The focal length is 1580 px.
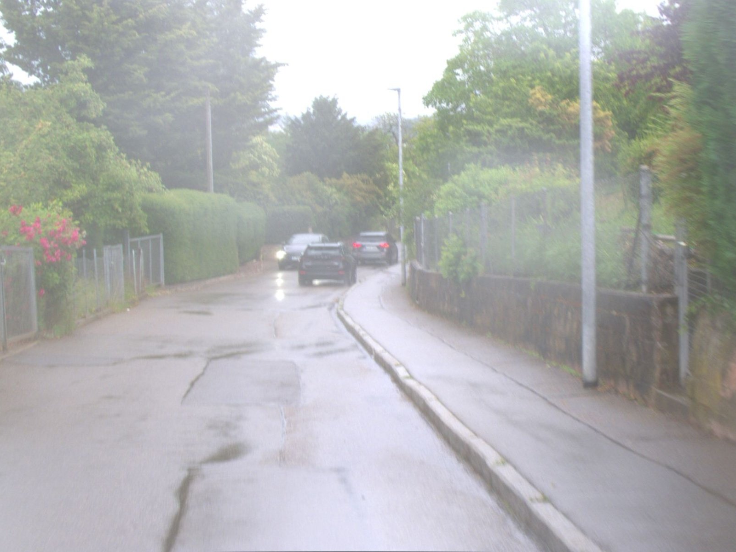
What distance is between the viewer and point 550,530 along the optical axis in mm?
8170

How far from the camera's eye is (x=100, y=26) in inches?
2277

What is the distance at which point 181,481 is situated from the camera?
10299 millimetres

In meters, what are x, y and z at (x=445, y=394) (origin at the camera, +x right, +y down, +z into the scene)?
(0.71, 1.09, 14.56)

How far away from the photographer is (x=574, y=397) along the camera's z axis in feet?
46.0

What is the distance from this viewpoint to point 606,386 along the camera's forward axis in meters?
14.6

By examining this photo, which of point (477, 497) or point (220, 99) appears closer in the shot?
point (477, 497)

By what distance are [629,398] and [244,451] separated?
3.77 m

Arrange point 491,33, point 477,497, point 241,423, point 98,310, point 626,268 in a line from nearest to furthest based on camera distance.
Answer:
point 477,497
point 241,423
point 626,268
point 98,310
point 491,33

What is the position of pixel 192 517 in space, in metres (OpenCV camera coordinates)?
(-1.00, 1.36, 8.93)

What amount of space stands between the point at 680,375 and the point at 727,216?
290cm

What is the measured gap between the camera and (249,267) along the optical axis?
187ft

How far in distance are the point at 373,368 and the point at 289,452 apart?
23.1 feet

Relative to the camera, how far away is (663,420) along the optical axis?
38.9 ft

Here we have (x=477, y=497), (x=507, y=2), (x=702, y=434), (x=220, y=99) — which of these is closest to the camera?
(x=477, y=497)

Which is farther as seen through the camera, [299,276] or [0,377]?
[299,276]

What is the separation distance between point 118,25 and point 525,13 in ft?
68.5

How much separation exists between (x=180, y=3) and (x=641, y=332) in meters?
45.9

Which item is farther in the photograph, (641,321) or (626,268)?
(626,268)

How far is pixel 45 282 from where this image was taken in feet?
75.9

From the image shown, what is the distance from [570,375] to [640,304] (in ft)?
6.03

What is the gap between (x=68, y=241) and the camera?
23675 mm

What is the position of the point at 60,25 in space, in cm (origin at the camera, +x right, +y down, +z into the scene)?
(-1145, -926, 5838)
